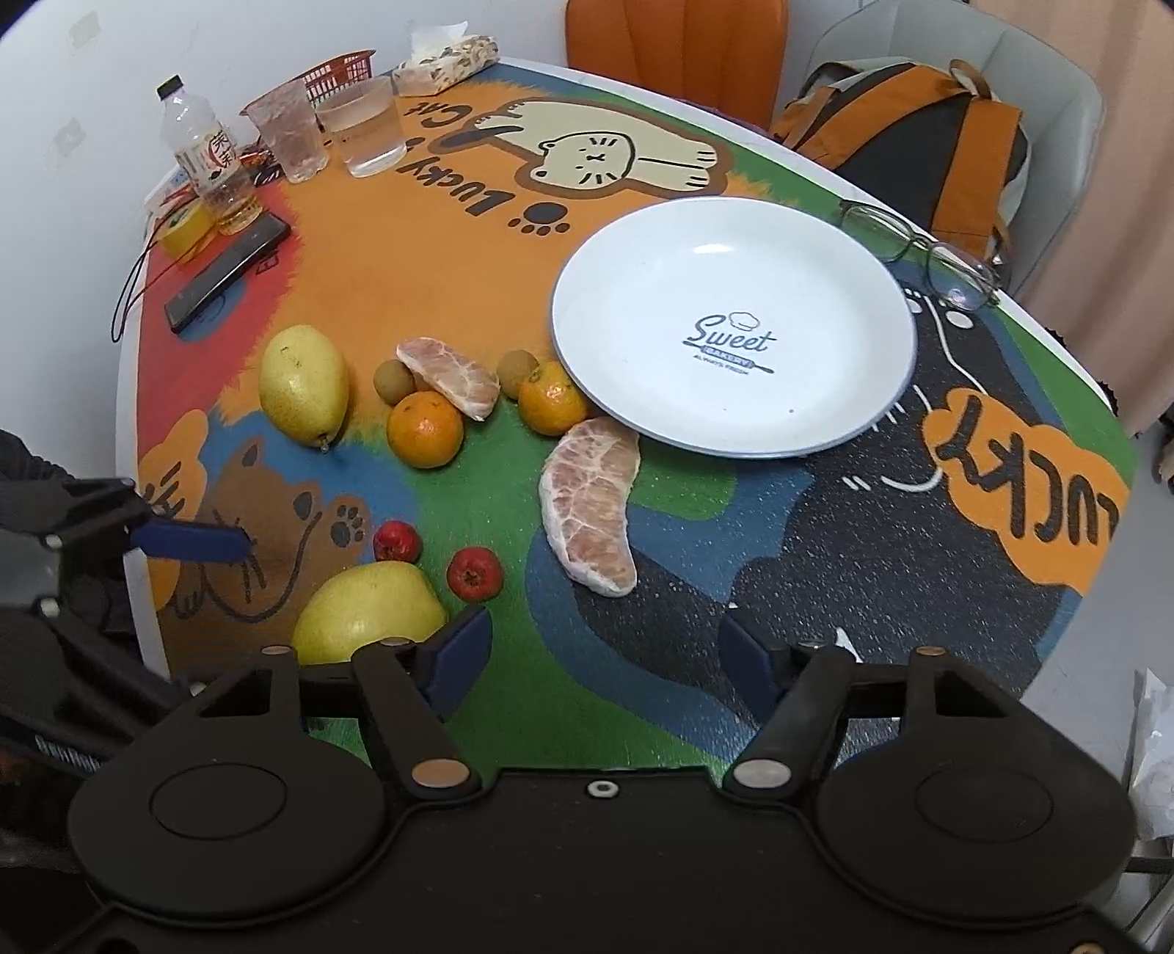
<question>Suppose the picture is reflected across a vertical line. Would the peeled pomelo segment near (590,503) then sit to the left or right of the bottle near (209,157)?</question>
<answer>Left</answer>
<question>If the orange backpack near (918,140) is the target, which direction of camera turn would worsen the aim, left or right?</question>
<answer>Left</answer>
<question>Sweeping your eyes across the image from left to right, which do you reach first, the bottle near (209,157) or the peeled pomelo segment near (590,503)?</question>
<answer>The bottle</answer>
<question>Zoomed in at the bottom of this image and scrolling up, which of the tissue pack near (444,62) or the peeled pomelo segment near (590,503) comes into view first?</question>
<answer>The peeled pomelo segment</answer>
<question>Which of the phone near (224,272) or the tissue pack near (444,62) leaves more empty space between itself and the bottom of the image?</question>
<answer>The tissue pack</answer>
